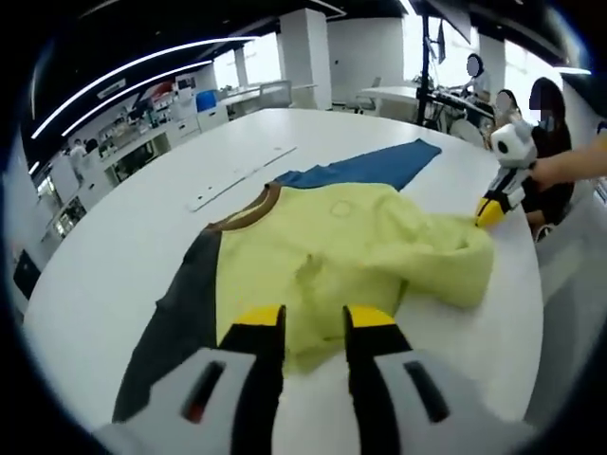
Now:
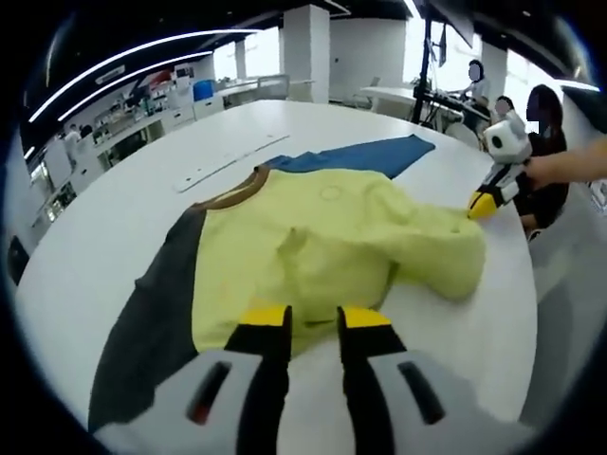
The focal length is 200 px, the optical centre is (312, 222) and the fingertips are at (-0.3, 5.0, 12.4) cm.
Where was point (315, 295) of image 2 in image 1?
[330, 312]
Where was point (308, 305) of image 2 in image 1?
[324, 322]
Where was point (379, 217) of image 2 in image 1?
[390, 233]
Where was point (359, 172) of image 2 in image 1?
[369, 185]
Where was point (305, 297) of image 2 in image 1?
[321, 314]
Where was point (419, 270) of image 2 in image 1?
[428, 284]
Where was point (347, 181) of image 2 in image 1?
[357, 196]
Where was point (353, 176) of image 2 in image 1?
[363, 190]
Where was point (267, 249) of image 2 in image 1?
[282, 269]
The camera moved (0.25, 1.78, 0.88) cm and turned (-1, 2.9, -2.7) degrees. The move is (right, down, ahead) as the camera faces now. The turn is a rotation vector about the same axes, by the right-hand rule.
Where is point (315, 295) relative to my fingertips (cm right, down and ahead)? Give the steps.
Match in image 1: (330, 312)
Lens distortion: too large to triangulate
Depth by eye ≈ 14.0 cm
Right of the camera ≈ 0.2 cm
Down from the camera ≈ 5.3 cm
Offset = (right, down, depth) - fingertips = (0.2, 5.3, 14.0) - (-0.3, 5.0, 12.4) = (0.5, 0.3, 1.6) cm
If I closed now, would that point be between the fingertips? no
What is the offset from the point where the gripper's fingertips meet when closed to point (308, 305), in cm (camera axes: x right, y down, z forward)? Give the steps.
Match in image 1: (324, 322)
Lens distortion: too large to triangulate
Depth by eye ≈ 14.0 cm
Right of the camera ≈ -0.3 cm
Down from the camera ≈ 6.2 cm
Offset = (right, down, depth) - fingertips = (-0.3, 6.2, 14.0) - (-0.3, 5.0, 12.4) = (0.0, 1.2, 1.6) cm
If I closed now, would that point be between the fingertips? no
